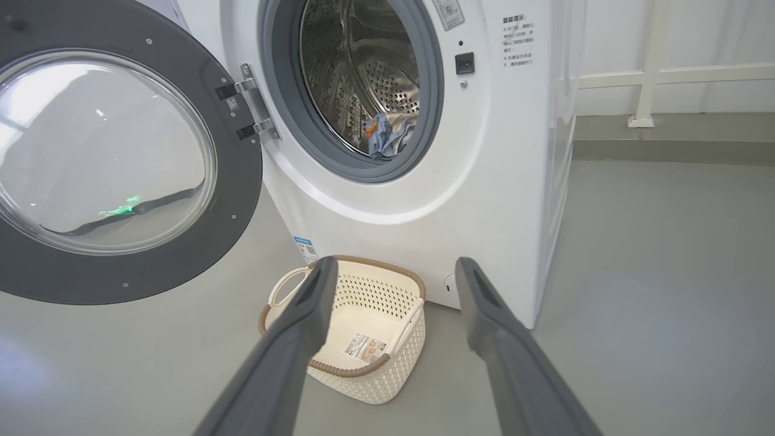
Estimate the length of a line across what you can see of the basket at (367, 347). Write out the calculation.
Actual size ~ 22.7 cm
Opposite edges: (355, 398), (388, 264)
Apparent size = sqrt((388 - 355)**2 + (398 - 264)**2) = 138 px
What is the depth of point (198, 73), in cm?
44.8
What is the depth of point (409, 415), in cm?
44.7
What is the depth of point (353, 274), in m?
0.628
